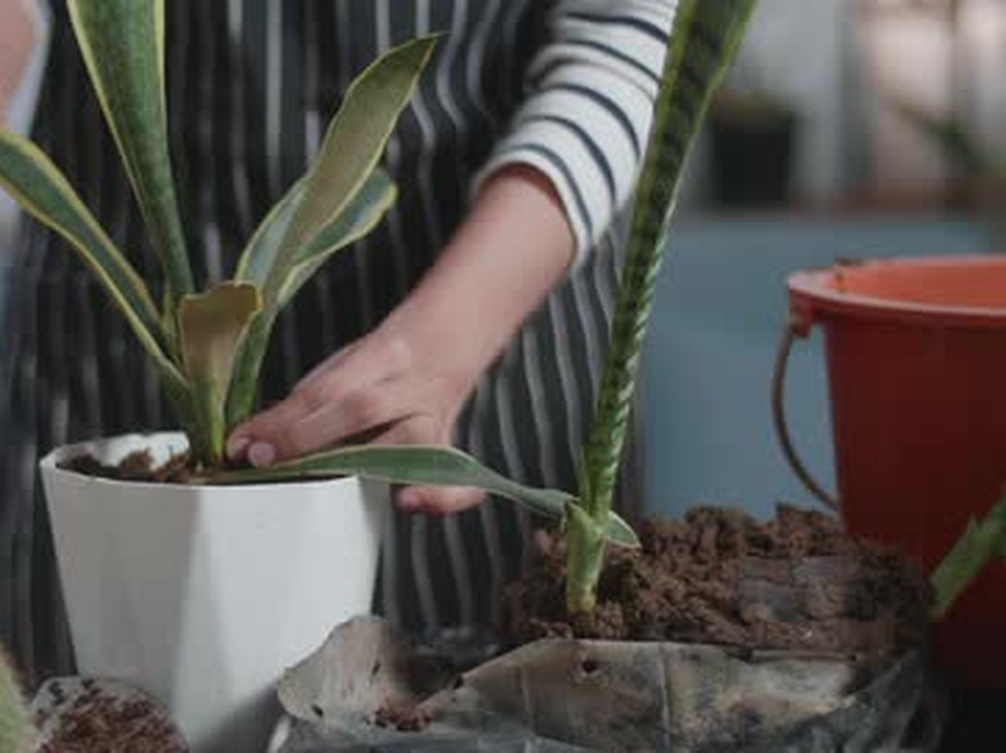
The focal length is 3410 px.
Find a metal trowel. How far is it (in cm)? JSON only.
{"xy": [51, 712], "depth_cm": 158.5}
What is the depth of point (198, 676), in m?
1.589
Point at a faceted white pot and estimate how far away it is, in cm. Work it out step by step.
Pixel: (209, 584)
Opposite edges: (56, 554), (365, 612)
Apparent size = √((365 − 56)² + (612 − 554)²) = 314 px
Physical size ≈ 14.6 cm
Distance from the camera = focal length × physical size / apparent size = 3410 × 14.6 / 314 = 158.6 cm
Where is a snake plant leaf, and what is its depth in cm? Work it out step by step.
Pixel: (426, 473)
Opposite edges: (220, 473), (632, 529)
Apparent size = √((632 − 220)² + (529 − 473)²) = 416 px
Physical size ≈ 19.0 cm
Distance from the camera = focal length × physical size / apparent size = 3410 × 19.0 / 416 = 155.7 cm
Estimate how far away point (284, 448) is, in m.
1.601
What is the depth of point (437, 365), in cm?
172.3
